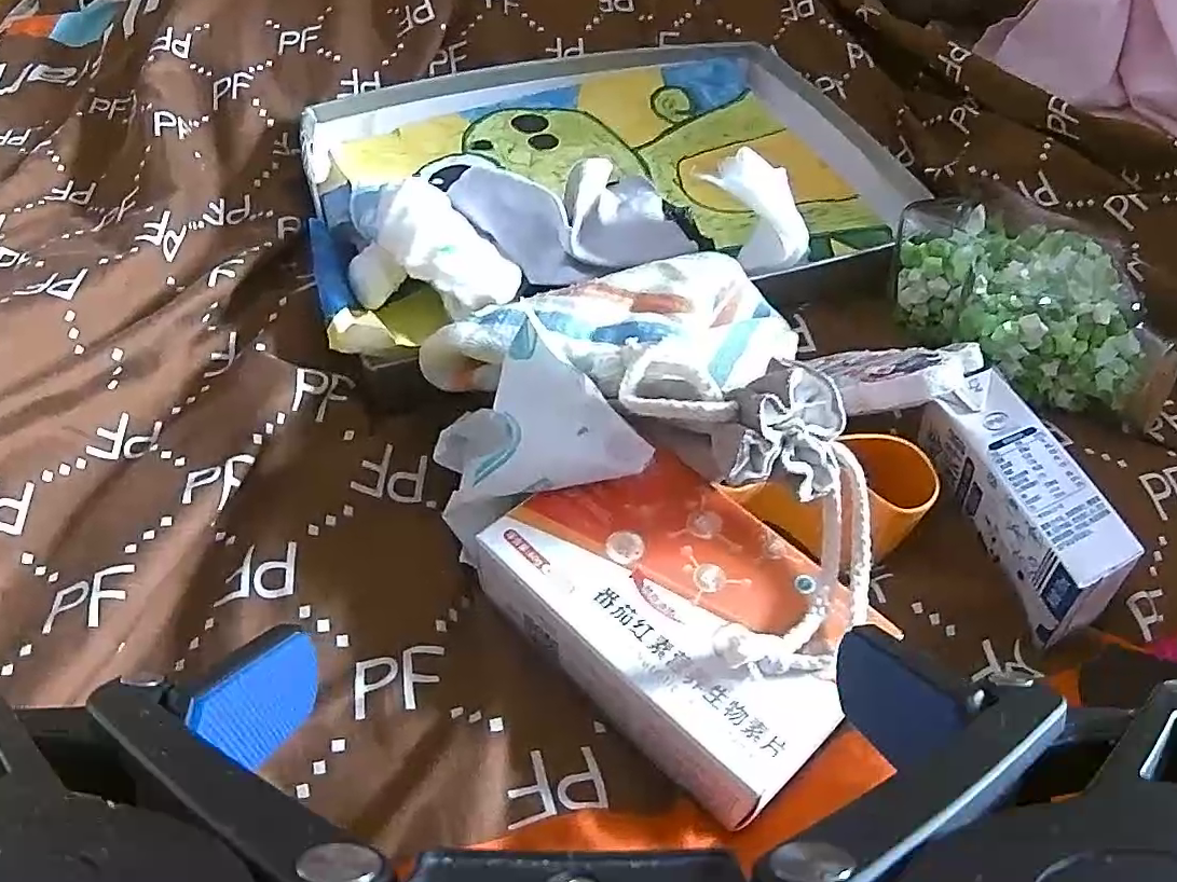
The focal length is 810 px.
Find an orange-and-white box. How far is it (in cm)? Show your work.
Location: (624, 578)
Edges: (593, 700), (765, 527)
Size in the image = sqrt((765 - 593)**2 + (700 - 527)**2) = 244 px
Physical size ~ 8.2 cm
Distance from the camera = focal length * physical size / size in the image = 810 * 8.2 / 244 = 27.2 cm
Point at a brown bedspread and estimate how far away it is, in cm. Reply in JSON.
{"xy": [72, 446], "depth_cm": 28.9}
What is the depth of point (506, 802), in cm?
22.5
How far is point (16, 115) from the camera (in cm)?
51.3
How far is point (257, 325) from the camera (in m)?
0.386
